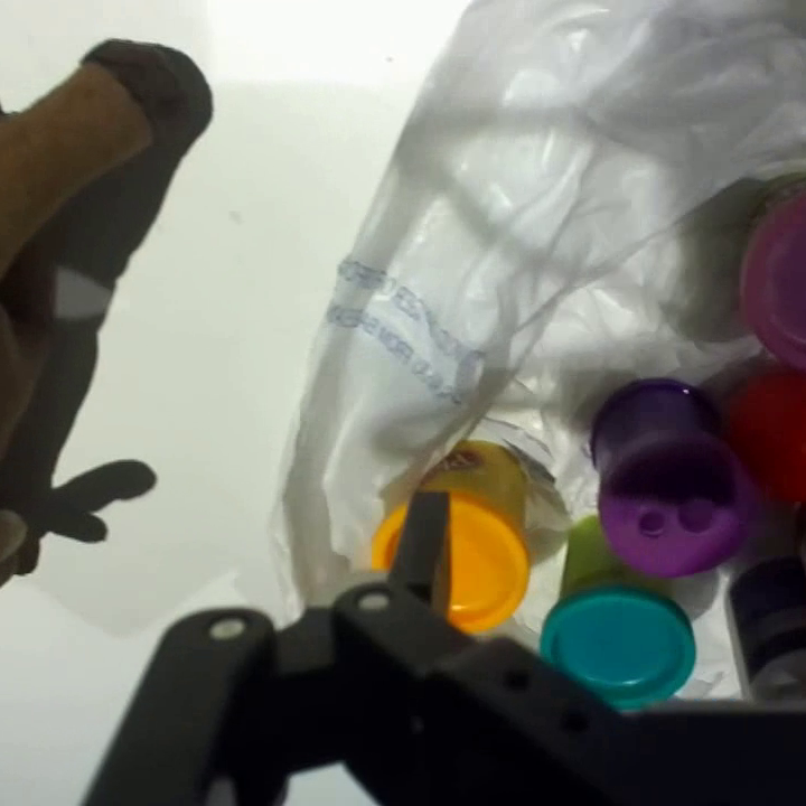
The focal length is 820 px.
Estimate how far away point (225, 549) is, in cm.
33.8
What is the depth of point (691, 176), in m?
0.23
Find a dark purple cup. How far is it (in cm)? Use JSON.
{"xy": [681, 507], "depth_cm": 23.5}
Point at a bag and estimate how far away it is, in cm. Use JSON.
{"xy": [537, 278], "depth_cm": 22.5}
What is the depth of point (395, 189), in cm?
20.8
